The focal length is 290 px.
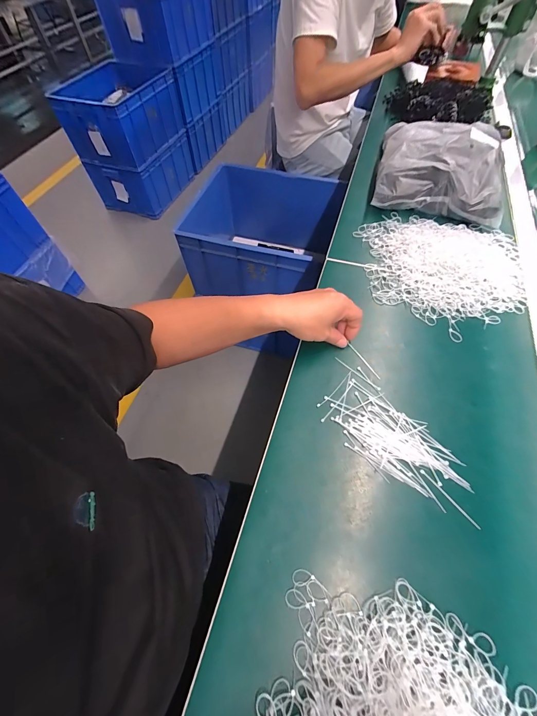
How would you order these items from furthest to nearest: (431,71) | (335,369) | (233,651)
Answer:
(431,71), (335,369), (233,651)

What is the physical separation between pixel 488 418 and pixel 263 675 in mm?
379

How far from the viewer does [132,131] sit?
4.990 feet

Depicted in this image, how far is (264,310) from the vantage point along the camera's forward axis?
375 millimetres

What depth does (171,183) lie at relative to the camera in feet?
6.180

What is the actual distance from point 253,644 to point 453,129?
3.147 ft

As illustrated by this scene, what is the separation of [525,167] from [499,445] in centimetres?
82.6

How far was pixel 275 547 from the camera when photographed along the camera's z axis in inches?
12.55

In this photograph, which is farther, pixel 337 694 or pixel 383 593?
pixel 383 593

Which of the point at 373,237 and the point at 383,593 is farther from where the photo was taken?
the point at 373,237

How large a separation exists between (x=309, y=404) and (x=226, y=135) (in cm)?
258.7

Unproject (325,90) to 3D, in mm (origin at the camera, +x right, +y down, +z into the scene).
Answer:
(159, -748, 809)

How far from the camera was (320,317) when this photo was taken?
0.378 meters

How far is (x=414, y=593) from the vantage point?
289 mm

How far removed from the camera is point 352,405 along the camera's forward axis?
39.8 cm

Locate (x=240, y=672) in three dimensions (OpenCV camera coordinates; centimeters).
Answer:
(-2.6, 29.3, 26.9)

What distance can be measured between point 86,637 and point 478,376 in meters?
0.511

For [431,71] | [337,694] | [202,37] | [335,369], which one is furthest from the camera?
[202,37]

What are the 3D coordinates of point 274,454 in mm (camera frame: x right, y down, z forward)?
(8, 123, 370)

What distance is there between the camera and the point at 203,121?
1.980m

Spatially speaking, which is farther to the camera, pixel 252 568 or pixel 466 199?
pixel 466 199

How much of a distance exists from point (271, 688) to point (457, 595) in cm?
20.0

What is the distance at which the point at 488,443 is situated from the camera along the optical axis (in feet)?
1.194
